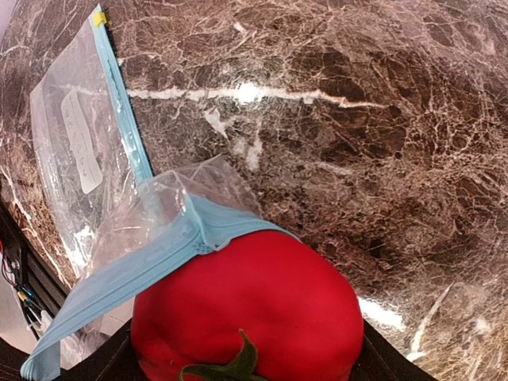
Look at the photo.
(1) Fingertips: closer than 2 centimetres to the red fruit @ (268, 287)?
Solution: no
